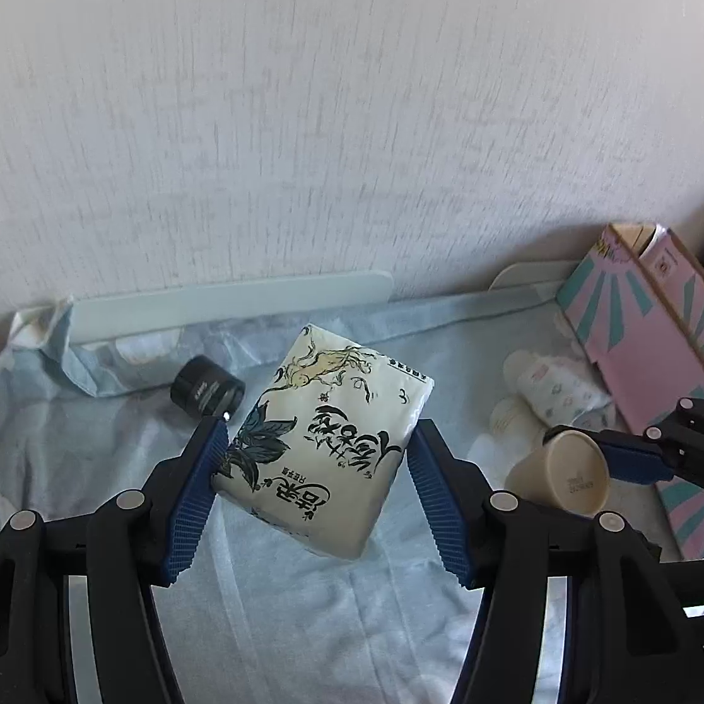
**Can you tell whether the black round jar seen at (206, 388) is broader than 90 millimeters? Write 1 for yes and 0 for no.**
0

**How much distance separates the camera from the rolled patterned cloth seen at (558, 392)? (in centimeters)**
25.8 centimeters

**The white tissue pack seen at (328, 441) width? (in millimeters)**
45 millimeters

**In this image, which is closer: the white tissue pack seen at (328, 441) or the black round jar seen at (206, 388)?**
The white tissue pack

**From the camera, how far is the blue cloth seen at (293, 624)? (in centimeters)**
19.5 centimeters

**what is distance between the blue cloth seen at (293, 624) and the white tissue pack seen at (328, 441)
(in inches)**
6.8 inches

